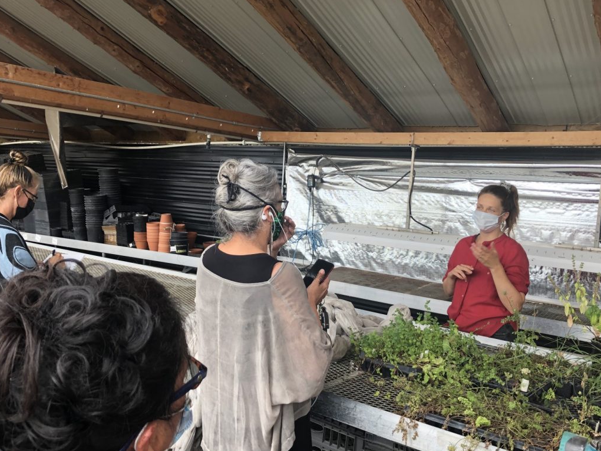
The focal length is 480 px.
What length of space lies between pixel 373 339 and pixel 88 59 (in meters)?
4.94

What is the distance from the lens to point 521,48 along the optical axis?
335 centimetres

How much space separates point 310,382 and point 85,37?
4559mm

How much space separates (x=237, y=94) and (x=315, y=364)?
422 cm

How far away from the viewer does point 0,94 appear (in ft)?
10.3

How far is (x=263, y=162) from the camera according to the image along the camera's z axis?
5.54 m

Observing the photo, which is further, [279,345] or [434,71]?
[434,71]

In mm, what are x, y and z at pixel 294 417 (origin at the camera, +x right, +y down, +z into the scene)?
(-21, 648, 1603)

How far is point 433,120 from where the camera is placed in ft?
14.9

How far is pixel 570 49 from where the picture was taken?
324cm

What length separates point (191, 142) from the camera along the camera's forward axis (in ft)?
20.5

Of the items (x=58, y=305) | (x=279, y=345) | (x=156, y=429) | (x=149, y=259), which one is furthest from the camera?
(x=149, y=259)

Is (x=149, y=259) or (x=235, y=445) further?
(x=149, y=259)

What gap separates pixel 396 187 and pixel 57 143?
3.14 metres

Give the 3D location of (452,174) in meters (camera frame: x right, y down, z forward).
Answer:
(1.41, -0.47, 4.48)

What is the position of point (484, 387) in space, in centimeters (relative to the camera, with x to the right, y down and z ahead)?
(68, 60, 179)

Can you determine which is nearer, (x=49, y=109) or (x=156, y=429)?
(x=156, y=429)

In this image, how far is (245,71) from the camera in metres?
4.64

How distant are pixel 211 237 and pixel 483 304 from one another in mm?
4131

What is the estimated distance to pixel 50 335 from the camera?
0.60m

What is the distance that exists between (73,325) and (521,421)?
4.79ft

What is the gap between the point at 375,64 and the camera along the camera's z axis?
401 centimetres

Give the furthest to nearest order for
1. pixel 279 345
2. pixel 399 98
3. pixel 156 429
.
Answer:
pixel 399 98, pixel 279 345, pixel 156 429
